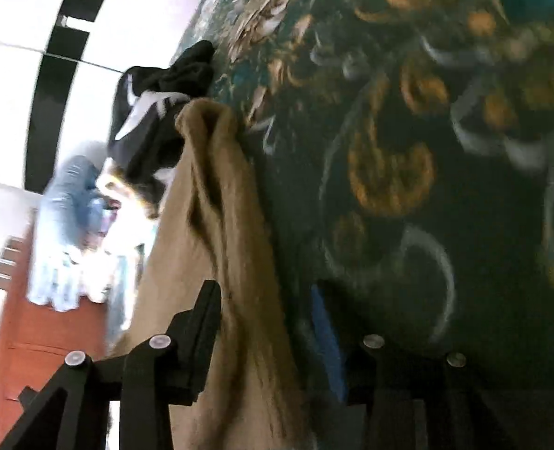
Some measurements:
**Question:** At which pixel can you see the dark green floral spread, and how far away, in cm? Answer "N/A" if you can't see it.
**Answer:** (452,137), 8.5 cm

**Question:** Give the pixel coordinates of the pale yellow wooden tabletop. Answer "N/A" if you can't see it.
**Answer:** N/A

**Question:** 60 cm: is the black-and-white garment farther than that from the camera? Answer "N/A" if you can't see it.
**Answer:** no

